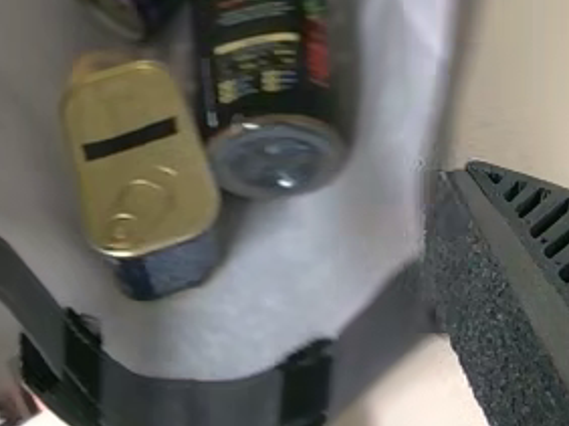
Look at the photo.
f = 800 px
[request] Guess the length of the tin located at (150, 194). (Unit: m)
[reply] 0.109 m.
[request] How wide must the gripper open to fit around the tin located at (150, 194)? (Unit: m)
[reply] 0.055 m.
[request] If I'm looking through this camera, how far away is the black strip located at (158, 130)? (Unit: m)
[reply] 0.347 m.
